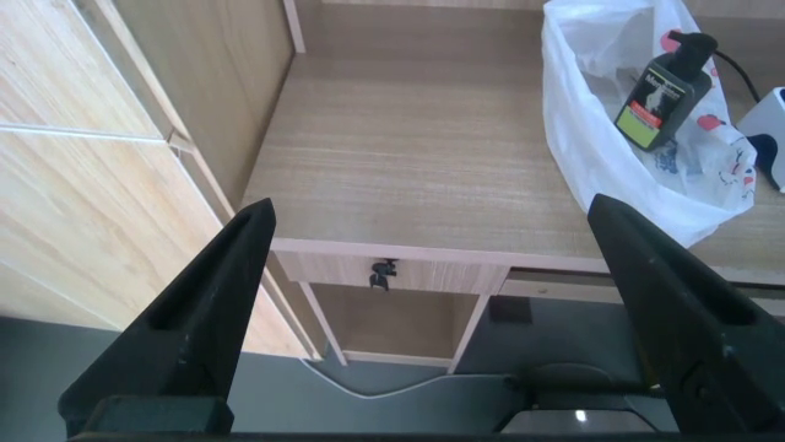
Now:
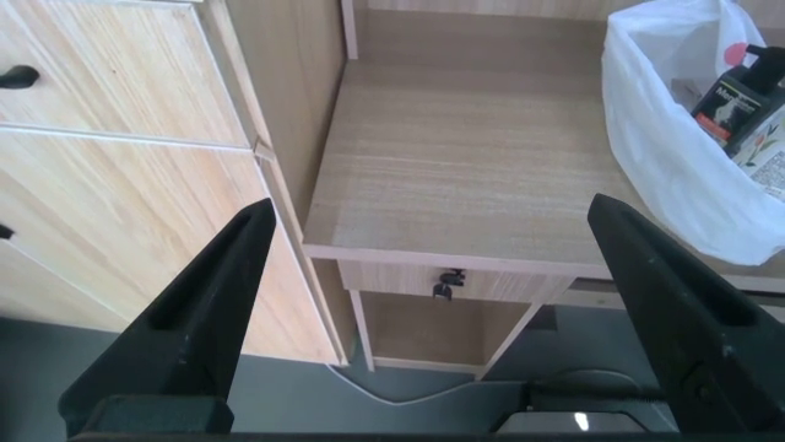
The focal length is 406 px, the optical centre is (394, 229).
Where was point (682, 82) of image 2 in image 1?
[627, 71]
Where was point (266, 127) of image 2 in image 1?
[180, 118]
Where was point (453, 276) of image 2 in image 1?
[384, 266]
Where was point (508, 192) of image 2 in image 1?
[441, 181]
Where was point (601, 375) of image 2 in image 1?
[574, 367]
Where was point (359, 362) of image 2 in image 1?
[332, 356]
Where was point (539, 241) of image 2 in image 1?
[466, 229]
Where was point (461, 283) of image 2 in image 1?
[394, 272]
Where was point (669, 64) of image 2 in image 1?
[611, 53]
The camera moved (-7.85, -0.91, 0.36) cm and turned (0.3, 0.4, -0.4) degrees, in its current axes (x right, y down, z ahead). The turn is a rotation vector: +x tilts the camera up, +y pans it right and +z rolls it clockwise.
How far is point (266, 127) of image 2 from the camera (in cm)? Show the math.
In image 1: (180, 118)
Lens distortion: small
Corrected for the turn = (180, 118) rotated by (-0.3, -0.4, 0.4) degrees = (177, 118)
Shift in x = 177 − 266 = -89 px
Pixels from centre = 177 − 394 = -217 px
Depth = (focal length × move right − pixels from centre × move ahead) / shift = (406 × (-7.85) − (-217) × 0.36) / (-89) = (-3187.1 − (-78.12)) / (-89) = -3108.98 / (-89) = 34.9 cm
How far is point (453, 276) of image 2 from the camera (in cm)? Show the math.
In image 1: (384, 266)
Lens distortion: small
Corrected for the turn = (384, 266) rotated by (-0.3, -0.4, 0.4) degrees = (381, 268)
Shift in x = 381 − 453 = -72 px
Pixels from centre = 381 − 394 = -13 px
Depth = (focal length × move right − pixels from centre × move ahead) / shift = (406 × (-7.85) − (-13) × 0.36) / (-72) = (-3187.1 − (-4.68)) / (-72) = -3182.42 / (-72) = 44.2 cm
